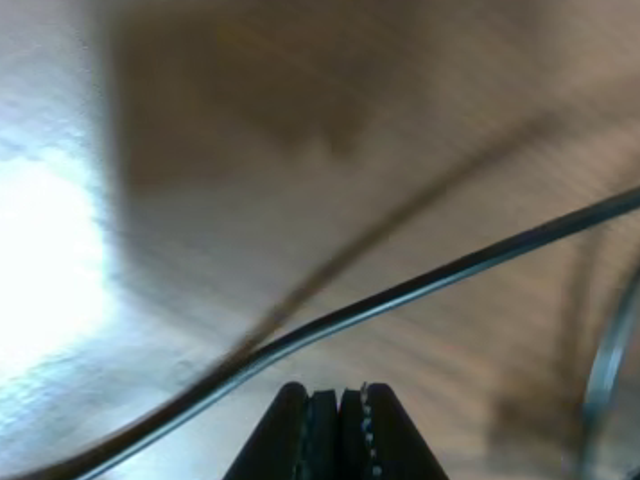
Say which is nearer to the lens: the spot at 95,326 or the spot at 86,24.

spot at 86,24

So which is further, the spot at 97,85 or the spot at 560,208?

spot at 560,208

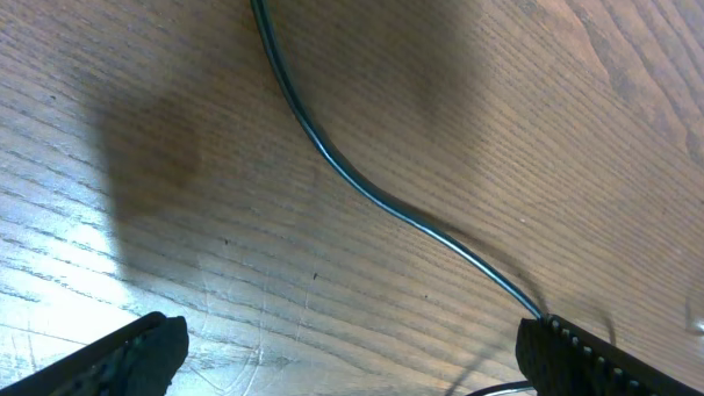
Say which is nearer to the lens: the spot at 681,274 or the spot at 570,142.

spot at 570,142

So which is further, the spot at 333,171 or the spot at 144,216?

spot at 333,171

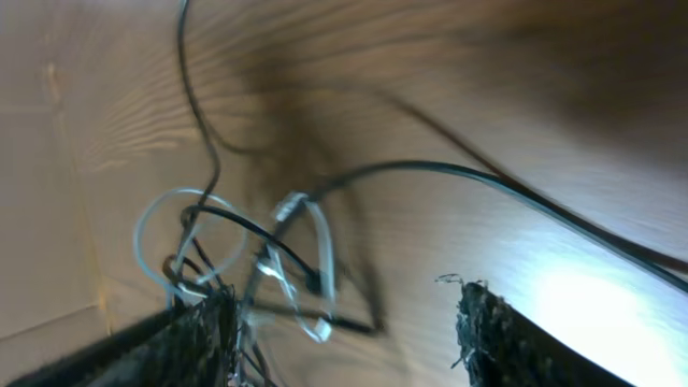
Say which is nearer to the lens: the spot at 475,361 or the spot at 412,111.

spot at 475,361

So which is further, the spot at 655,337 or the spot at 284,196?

spot at 284,196

